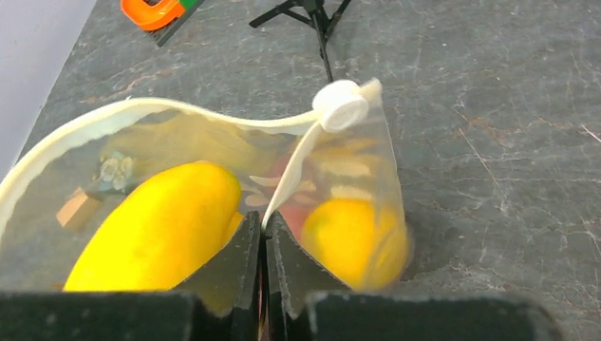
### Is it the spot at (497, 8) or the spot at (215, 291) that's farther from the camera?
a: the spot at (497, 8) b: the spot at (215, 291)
a

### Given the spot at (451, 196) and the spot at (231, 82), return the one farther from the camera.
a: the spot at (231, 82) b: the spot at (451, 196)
a

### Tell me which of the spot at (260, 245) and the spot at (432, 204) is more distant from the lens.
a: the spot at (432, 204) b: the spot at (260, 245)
a

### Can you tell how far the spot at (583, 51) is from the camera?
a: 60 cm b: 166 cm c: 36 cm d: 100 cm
c

